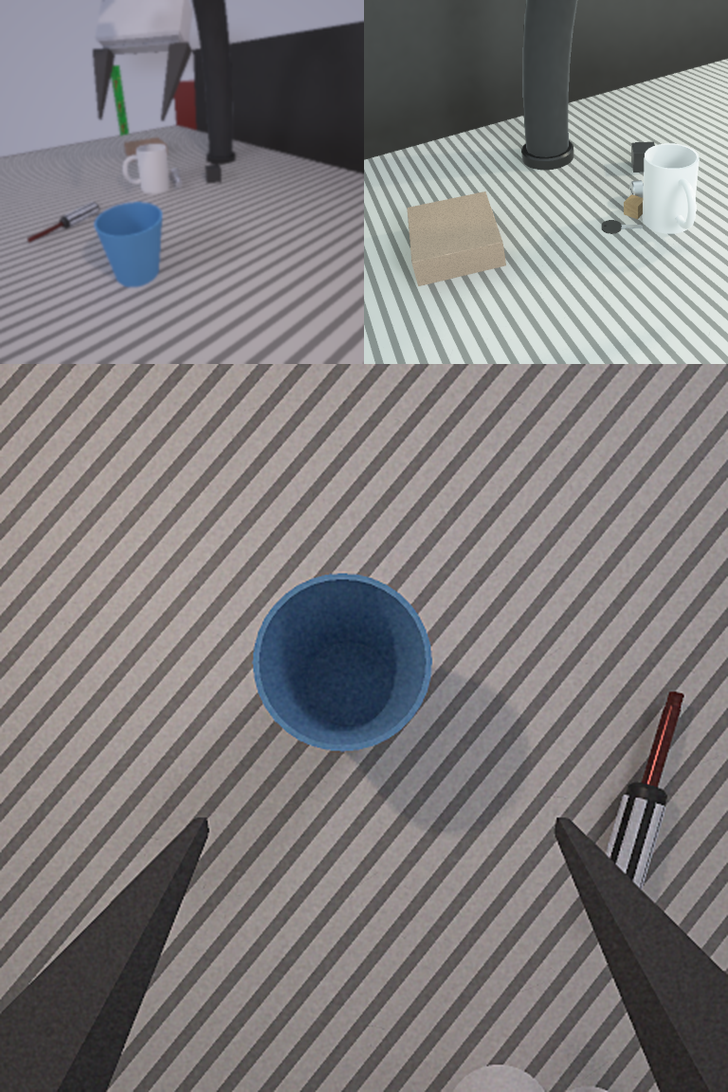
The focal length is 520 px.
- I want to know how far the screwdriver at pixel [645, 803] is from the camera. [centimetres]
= 32.0
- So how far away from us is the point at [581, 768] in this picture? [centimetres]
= 34.4
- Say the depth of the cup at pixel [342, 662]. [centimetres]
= 34.5
